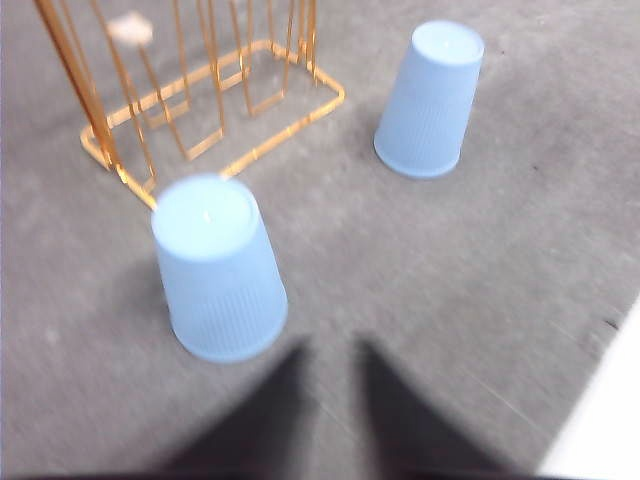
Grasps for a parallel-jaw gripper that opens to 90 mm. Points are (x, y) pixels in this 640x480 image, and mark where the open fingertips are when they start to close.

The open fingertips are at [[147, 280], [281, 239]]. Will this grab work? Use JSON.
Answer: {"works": true}

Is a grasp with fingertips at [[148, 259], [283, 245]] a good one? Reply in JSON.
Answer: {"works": true}

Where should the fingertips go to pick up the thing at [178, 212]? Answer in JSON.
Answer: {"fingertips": [[142, 278], [285, 240]]}

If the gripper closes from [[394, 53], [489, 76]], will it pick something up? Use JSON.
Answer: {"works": true}

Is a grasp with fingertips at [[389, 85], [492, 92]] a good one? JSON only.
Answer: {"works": true}

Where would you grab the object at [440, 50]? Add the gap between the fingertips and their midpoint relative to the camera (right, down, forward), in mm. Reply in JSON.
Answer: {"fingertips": [[385, 69], [487, 94]], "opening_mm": 85, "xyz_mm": [84, -129, 373]}

